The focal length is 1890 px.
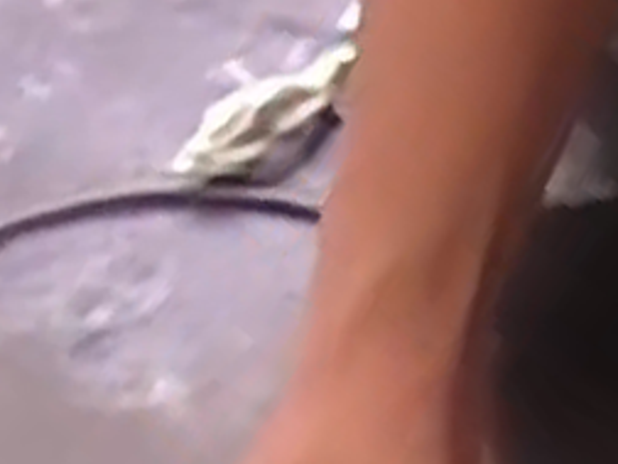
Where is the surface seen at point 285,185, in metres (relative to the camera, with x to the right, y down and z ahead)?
(-0.019, -0.037, 1.521)

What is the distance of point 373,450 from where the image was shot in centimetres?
43.5

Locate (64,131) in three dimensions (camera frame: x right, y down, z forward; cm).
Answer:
(-20.7, -8.5, 159.2)

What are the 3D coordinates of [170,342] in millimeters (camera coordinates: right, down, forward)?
(-99, 79, 1356)

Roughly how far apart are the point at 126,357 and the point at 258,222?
0.567 ft

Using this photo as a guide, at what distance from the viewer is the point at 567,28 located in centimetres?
45.3

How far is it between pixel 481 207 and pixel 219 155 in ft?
3.478

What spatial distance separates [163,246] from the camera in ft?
4.766

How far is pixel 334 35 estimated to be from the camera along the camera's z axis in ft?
5.472

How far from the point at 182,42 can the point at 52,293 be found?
0.348 m

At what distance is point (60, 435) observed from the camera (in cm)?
127.1

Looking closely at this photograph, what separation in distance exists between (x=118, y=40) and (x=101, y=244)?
0.298m

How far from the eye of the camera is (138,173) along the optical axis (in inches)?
60.82

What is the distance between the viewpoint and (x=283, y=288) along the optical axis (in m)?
1.364

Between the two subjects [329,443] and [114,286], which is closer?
[329,443]

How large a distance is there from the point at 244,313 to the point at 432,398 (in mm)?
910

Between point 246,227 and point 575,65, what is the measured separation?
100.0 centimetres

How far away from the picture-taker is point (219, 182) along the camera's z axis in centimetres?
150.2

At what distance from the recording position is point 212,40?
5.486 feet
